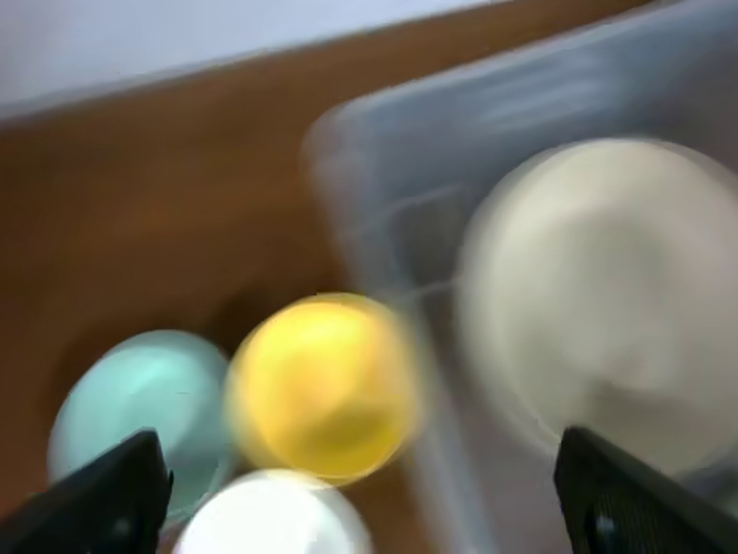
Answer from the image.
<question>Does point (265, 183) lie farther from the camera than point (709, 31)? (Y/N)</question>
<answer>Y.</answer>
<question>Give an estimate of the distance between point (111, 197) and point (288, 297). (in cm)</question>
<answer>18.2cm.</answer>
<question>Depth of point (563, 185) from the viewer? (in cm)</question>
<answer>33.0cm.</answer>
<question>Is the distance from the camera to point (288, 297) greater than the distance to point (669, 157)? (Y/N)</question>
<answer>Y.</answer>
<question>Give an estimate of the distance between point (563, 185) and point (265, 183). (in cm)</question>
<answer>23.5cm.</answer>
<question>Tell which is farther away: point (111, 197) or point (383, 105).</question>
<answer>Point (111, 197).</answer>
